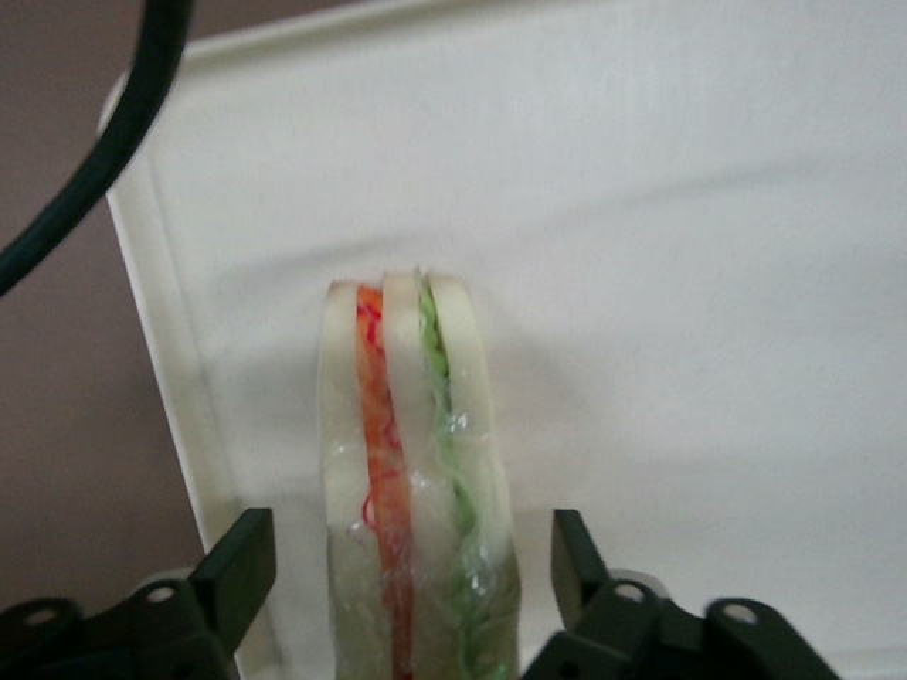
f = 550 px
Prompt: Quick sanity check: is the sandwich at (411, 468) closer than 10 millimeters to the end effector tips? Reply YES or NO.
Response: NO.

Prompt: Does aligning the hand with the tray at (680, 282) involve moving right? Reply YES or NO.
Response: YES.

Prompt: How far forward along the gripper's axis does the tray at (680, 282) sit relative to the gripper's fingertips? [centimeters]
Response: The tray at (680, 282): 3.3 centimeters.

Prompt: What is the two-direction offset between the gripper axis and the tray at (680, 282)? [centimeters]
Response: You'd move 8.8 centimeters right and 7.0 centimeters up.

